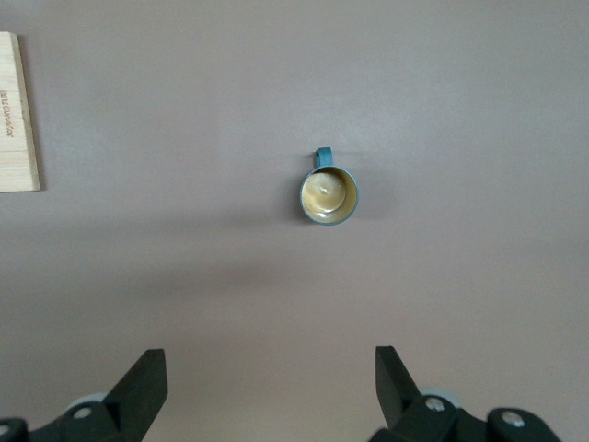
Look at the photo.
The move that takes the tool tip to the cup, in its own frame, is 7 centimeters to the right, 6 centimeters up and 43 centimeters forward.
